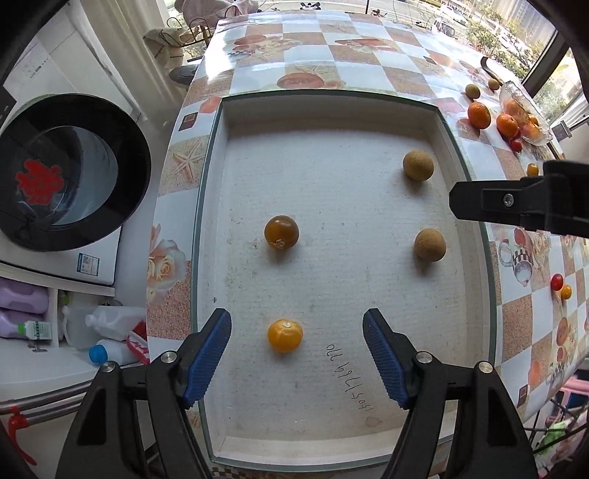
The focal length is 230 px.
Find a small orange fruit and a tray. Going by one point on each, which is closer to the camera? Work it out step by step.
Small orange fruit: pixel (285, 333), depth ~ 13.4 cm
Tray: pixel (320, 157), depth ~ 17.9 cm
Compare the depths: 13.4 < 17.9
Closer to the camera: small orange fruit
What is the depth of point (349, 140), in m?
0.18
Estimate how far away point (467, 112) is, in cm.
20.2
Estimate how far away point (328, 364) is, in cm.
14.2
